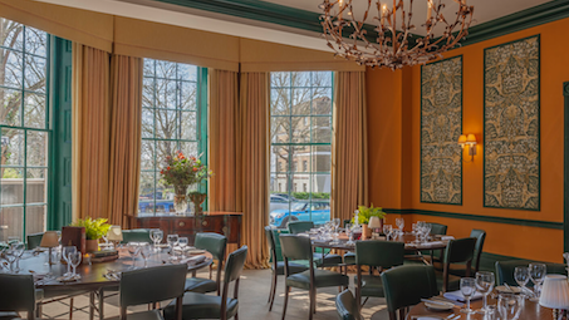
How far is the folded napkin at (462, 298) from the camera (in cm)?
297.0
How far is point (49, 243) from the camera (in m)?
3.846
